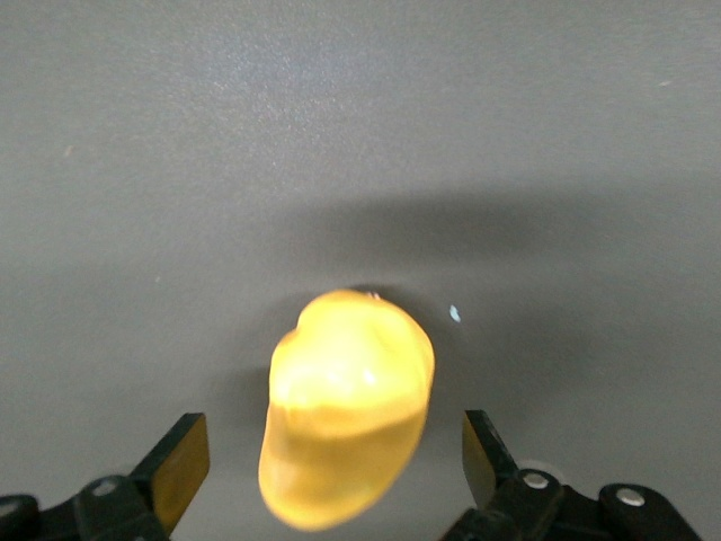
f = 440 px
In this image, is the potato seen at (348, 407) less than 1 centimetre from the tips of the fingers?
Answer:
No.
